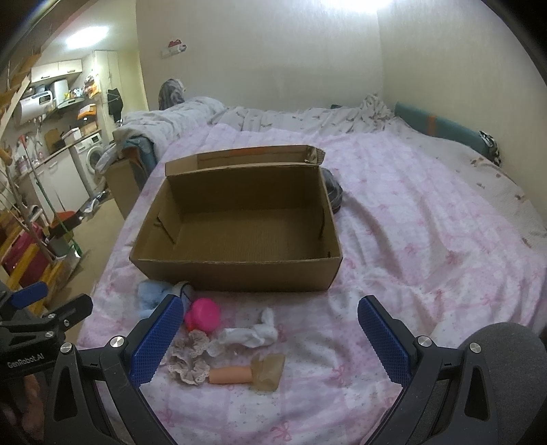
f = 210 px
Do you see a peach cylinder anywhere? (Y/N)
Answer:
Y.
